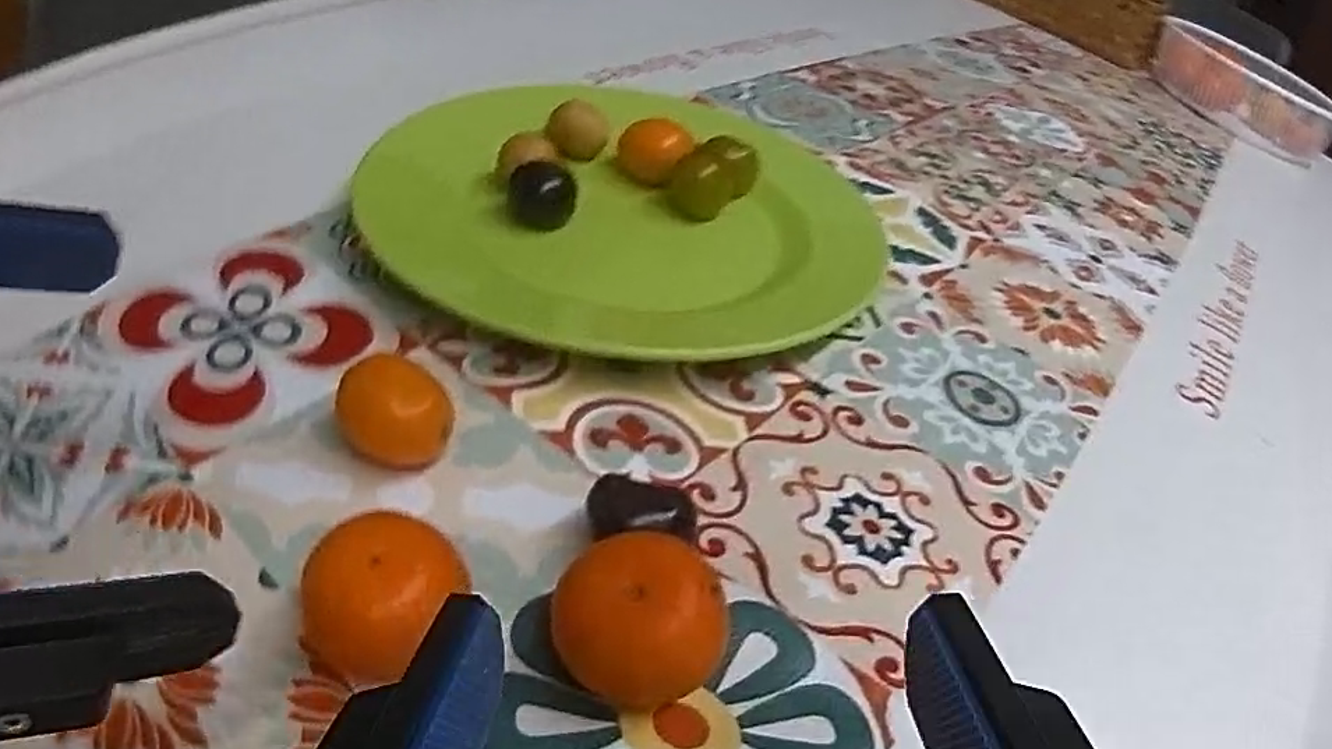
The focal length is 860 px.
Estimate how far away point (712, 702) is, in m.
0.20
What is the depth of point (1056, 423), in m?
0.31
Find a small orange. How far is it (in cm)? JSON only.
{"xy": [378, 578], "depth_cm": 16.9}
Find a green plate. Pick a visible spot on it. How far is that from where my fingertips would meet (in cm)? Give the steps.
Where the fingertips would meet: pixel (712, 614), depth ≈ 12.9 cm
Green plate: pixel (633, 282), depth ≈ 31.9 cm
Forward = object depth - fingertip depth = 31.9 - 12.9 = 19.0 cm
Right of the fingertips ≈ -2.8 cm
Down from the fingertips ≈ -7.2 cm
Straight-line distance = √(forward² + right² + down²) = √(19.0² + (-2.8)² + (-7.2)²) = 20.5 cm
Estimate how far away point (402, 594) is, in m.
0.17
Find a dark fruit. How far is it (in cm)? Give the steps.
Pixel: (618, 502)
Edge pixels: (586, 504), (696, 511)
Span in the image = √((696 - 586)² + (511 - 504)²) = 110 px
Actual span ≈ 2.8 cm
Depth = focal length × actual span / span in the image = 860 × 2.8 / 110 = 21.9 cm
